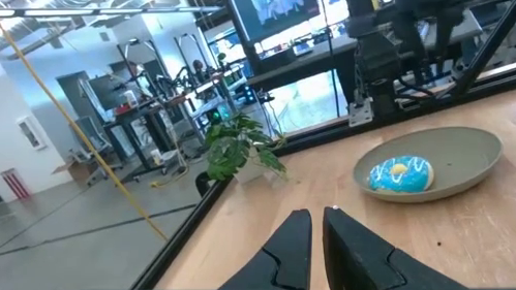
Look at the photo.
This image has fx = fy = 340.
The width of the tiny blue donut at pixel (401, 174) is 8 cm.
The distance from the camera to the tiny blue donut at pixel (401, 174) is 43 cm.
